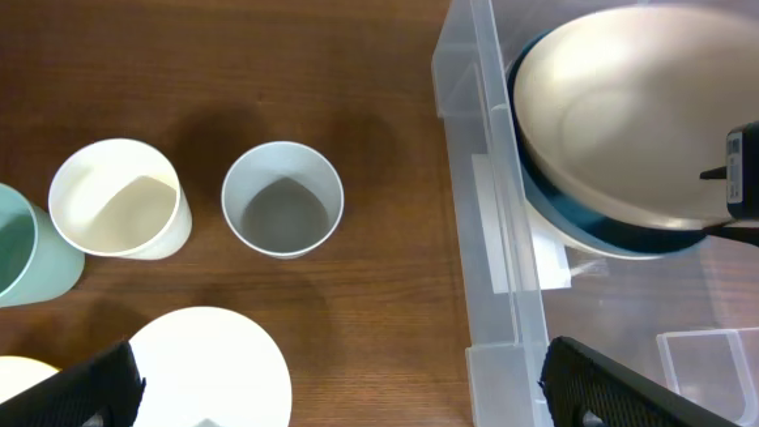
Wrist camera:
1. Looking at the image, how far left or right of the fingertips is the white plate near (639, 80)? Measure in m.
Maybe 0.241 m to the right.
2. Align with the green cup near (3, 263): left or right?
The green cup near (3, 263)? left.
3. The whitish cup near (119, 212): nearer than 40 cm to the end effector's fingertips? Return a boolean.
true
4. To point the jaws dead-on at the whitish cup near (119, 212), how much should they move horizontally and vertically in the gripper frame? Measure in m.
Move the gripper 0.175 m to the left and 0.071 m down.
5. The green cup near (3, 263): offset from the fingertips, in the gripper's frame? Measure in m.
In the end effector's own frame, reaching the green cup near (3, 263) takes a move of 0.253 m to the left, 0.098 m down and 0.190 m forward.
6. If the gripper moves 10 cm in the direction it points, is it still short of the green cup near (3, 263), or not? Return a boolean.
true
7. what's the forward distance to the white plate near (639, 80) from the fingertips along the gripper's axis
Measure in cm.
About 28.7 cm.
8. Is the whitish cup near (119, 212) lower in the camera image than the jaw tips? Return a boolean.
False.
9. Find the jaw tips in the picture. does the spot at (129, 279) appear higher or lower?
In the picture, the spot at (129, 279) appears higher than the jaw tips.
